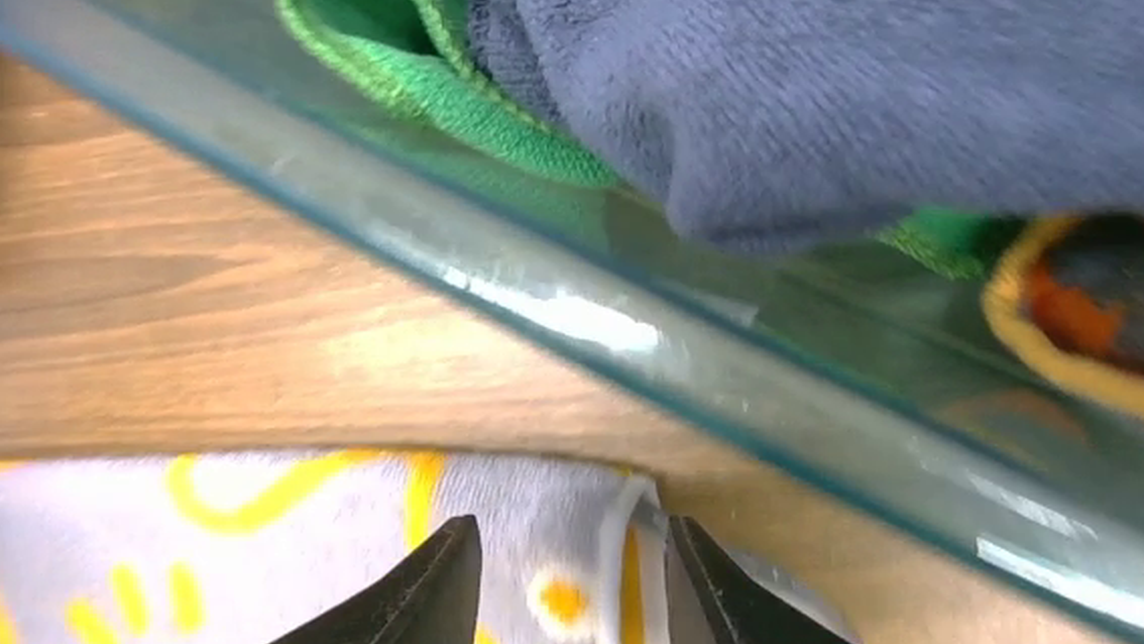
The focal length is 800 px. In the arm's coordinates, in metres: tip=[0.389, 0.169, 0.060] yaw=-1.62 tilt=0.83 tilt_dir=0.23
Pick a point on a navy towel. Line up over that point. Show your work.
Navy towel: pixel (795, 93)
Spot straight below the gripper: (622, 503)
Error right in the picture: about 0.043 m
Error up in the picture: about 0.062 m
Picture right, in the arm's axes = (cos(yaw), sin(yaw)) = (cos(-1.62), sin(-1.62)) = (-0.049, -0.999)
Picture up, in the arm's axes = (-sin(yaw), cos(yaw)) = (0.999, -0.049)
Move = error right * picture right + error up * picture up = 0.043 * (-0.049, -0.999) + 0.062 * (0.999, -0.049) = (0.060, -0.046) m
New position = tip + move = (0.389, 0.169) + (0.060, -0.046) = (0.449, 0.123) m
Distance to move = sqrt(0.060^2 + (-0.046)^2) = 0.076 m
Lined up to begin with (within 0.02 m)? 0.076 >= 0.02, so no
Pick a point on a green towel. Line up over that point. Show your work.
Green towel: pixel (376, 9)
Spot straight below the gripper: (622, 503)
Error right in the picture: about -0.031 m
Error up in the picture: about 0.096 m
Picture right, in the arm's axes = (cos(yaw), sin(yaw)) = (cos(-1.62), sin(-1.62)) = (-0.049, -0.999)
Picture up, in the arm's axes = (-sin(yaw), cos(yaw)) = (0.999, -0.049)
Move = error right * picture right + error up * picture up = -0.031 * (-0.049, -0.999) + 0.096 * (0.999, -0.049) = (0.097, 0.026) m
New position = tip + move = (0.389, 0.169) + (0.097, 0.026) = (0.486, 0.195) m
Distance to move = sqrt(0.097^2 + 0.026^2) = 0.100 m
Lined up to begin with (within 0.02 m)? 0.100 >= 0.02, so no
